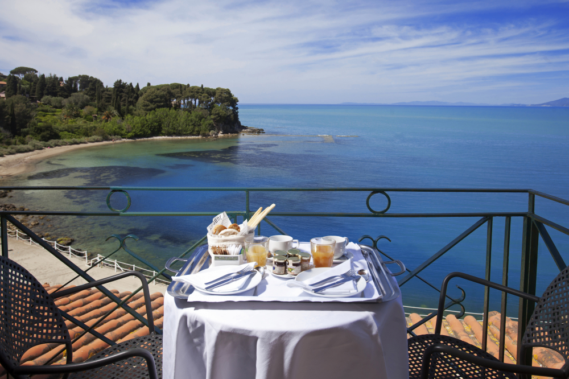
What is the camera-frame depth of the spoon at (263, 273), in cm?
132.9
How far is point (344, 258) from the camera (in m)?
1.490
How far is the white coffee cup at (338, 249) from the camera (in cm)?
147.9
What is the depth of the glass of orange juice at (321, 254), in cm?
137.1
